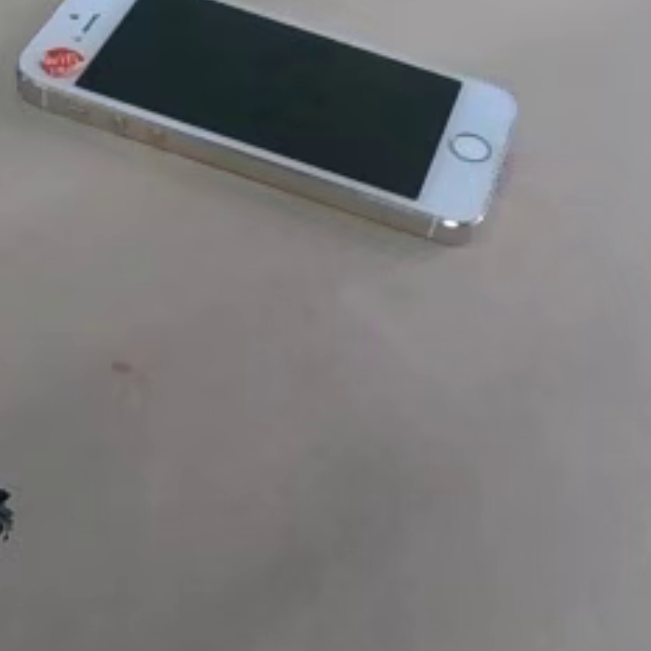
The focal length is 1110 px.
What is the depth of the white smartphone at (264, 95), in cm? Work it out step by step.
Real size ≈ 11.0 cm
Opposite edges: (49, 24), (497, 173)
Size in pixels = √((497 − 49)² + (173 − 24)²) = 472 px
Depth = focal length × real size / size in pixels = 1110 × 11.0 / 472 = 25.9 cm
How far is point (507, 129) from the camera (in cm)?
25.6
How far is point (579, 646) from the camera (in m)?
0.187
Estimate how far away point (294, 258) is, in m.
0.233
